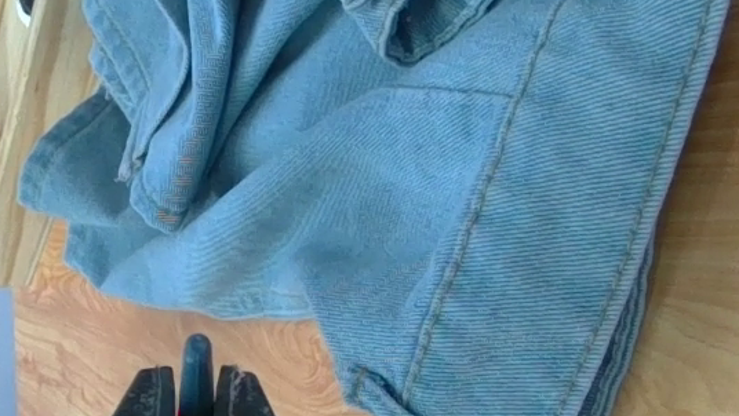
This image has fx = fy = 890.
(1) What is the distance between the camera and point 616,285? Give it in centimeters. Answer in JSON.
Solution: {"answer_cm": 21.0}
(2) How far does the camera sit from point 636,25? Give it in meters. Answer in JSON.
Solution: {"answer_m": 0.208}
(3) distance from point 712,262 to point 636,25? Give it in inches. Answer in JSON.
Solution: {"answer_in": 2.3}
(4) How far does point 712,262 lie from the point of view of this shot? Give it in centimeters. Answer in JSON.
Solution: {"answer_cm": 22.2}
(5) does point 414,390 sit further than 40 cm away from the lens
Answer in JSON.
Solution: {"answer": false}
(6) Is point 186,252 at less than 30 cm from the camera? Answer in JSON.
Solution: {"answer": false}
